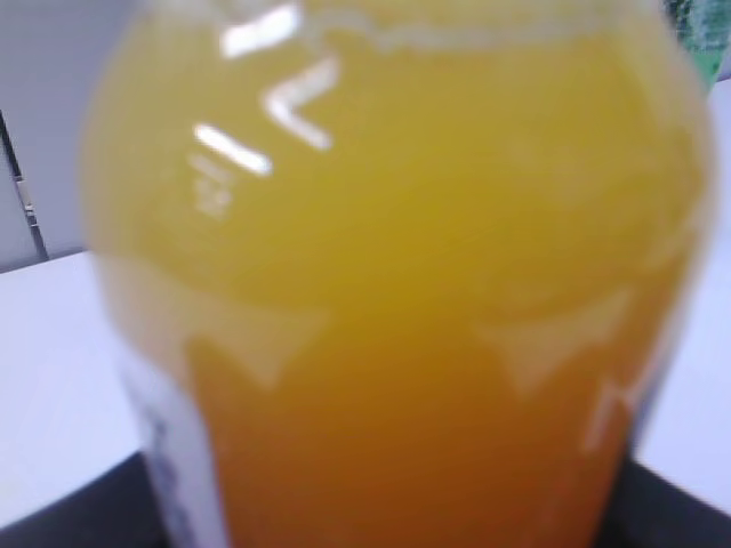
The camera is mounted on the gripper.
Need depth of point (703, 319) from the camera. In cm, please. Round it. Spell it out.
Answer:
Twenty-three centimetres
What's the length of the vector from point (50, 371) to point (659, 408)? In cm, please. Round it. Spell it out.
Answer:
Twenty-two centimetres
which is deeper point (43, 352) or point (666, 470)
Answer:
Point (43, 352)
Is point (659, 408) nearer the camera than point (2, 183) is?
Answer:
Yes
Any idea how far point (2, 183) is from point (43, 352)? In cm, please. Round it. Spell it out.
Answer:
Eight centimetres
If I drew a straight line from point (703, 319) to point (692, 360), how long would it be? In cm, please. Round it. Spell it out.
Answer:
Three centimetres
